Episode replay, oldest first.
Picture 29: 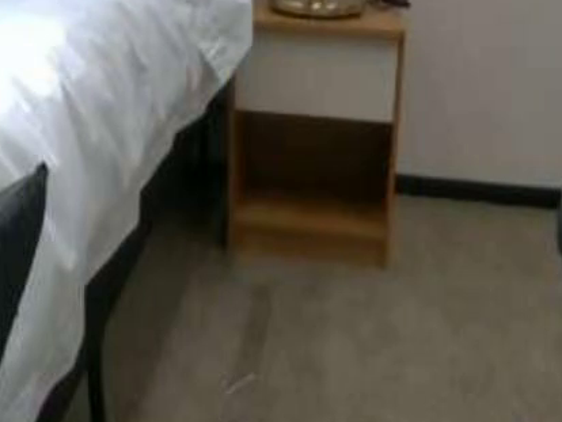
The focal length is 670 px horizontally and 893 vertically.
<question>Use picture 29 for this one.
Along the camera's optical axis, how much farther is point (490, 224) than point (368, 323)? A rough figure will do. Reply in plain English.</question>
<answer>About 0.4 m.</answer>
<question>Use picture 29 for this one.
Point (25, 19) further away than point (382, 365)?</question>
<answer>no</answer>
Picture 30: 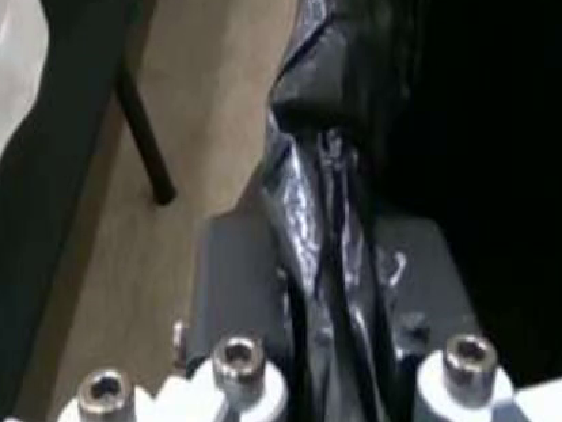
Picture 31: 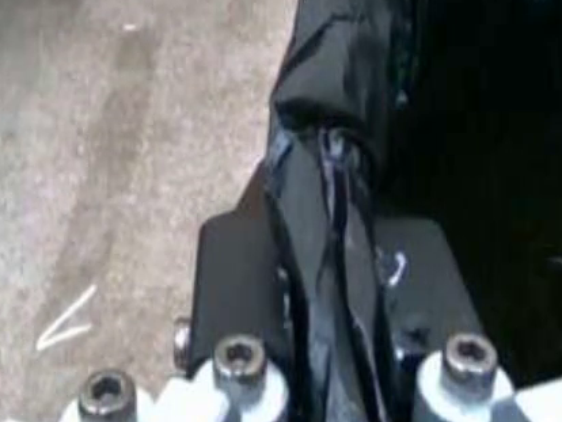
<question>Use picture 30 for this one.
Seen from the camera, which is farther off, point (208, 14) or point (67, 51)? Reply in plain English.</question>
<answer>Point (208, 14) is further away.</answer>
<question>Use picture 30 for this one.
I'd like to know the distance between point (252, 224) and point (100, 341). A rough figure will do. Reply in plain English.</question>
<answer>I'd say 0.7 m.</answer>
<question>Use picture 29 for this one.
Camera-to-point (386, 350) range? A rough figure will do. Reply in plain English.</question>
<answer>It's 1.4 m away.</answer>
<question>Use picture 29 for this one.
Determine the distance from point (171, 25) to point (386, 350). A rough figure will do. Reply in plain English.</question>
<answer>Close to 0.7 m.</answer>
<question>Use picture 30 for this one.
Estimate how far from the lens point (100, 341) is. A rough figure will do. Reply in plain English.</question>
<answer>Looks like 0.8 m.</answer>
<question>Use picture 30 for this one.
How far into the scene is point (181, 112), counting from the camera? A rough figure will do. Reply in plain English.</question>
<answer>Approximately 1.0 m.</answer>
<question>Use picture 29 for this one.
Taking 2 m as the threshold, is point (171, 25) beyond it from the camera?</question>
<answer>no</answer>
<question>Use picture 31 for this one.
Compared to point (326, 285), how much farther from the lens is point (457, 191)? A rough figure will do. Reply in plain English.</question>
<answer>By about 0.1 m.</answer>
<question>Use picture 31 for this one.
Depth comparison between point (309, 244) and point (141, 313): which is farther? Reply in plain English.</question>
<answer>Point (141, 313), it's more distant.</answer>
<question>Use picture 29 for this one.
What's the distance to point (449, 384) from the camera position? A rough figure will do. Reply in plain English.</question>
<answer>Roughly 1.3 m from the viewpoint.</answer>
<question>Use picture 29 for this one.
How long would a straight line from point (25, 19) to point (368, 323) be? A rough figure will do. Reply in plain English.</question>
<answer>~0.9 m</answer>
